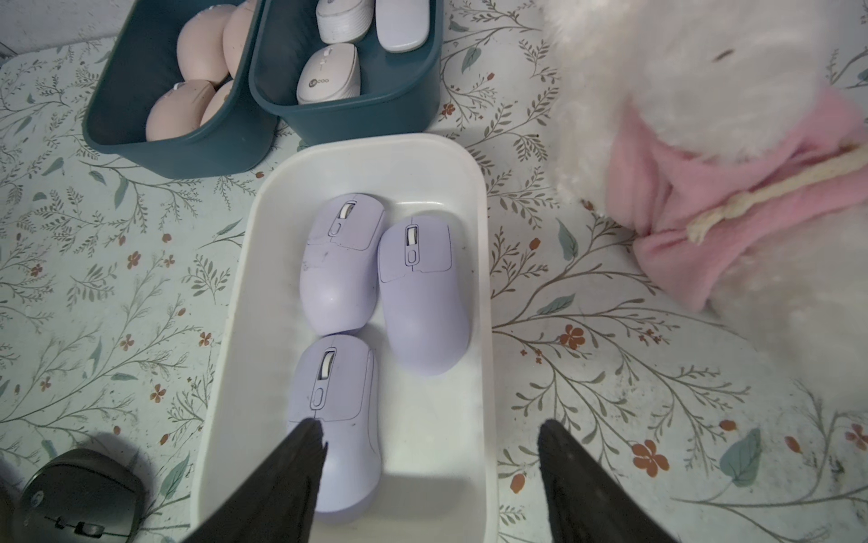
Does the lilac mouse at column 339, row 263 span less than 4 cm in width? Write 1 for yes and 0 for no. 0
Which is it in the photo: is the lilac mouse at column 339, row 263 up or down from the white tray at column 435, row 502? Up.
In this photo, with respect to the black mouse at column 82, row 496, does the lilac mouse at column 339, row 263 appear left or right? Right.
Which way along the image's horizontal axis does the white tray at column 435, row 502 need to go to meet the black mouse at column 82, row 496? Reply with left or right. Left.
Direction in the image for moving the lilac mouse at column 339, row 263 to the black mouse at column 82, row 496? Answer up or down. Down.
